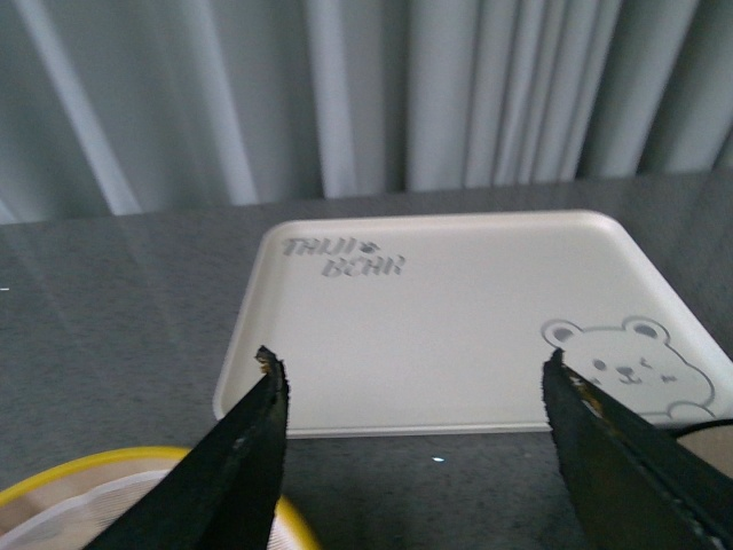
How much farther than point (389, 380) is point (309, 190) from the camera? 21.7 cm
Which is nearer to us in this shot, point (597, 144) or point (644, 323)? point (644, 323)
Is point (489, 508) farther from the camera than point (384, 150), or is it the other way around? point (384, 150)
